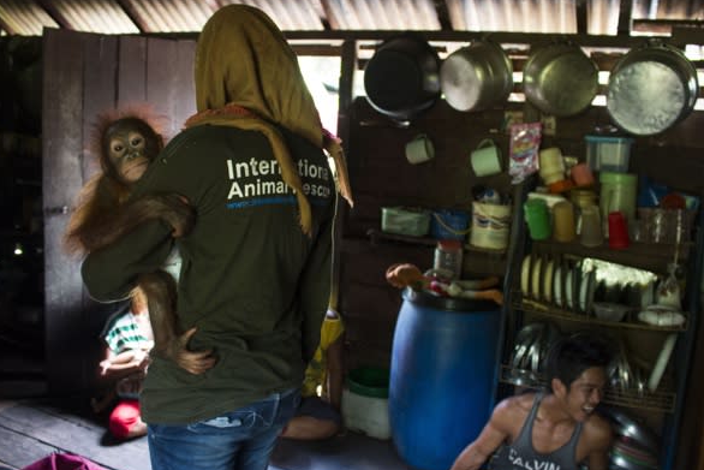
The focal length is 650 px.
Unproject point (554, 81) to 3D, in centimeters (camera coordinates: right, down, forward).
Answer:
(96, -73, 308)

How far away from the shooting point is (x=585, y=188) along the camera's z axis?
3.08 meters

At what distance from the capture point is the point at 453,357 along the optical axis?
310 cm

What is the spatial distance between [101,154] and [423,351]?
170cm

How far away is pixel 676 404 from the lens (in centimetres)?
268

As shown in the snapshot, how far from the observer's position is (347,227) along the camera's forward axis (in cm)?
399

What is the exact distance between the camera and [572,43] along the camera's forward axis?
310 cm

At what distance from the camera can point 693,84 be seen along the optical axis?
9.08ft

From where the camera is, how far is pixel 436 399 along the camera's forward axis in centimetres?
313

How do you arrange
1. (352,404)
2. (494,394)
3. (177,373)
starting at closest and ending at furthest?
(177,373)
(494,394)
(352,404)

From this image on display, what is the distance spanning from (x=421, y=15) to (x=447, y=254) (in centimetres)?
133

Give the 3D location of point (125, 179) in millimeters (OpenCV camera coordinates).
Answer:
(-826, -202, 2373)

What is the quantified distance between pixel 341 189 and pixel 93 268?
2.53 ft

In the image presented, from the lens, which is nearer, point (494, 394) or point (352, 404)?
point (494, 394)

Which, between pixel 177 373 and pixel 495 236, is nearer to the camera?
pixel 177 373

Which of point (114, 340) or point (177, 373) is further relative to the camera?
point (114, 340)

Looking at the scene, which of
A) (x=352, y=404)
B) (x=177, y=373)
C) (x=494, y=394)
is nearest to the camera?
(x=177, y=373)

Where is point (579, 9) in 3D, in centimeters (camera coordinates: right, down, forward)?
(113, -112, 320)

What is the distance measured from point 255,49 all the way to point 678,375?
2303 mm

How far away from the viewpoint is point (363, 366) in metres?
3.87

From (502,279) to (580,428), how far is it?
1.07 meters

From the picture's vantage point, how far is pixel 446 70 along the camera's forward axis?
3278 millimetres

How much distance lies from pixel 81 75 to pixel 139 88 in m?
0.34
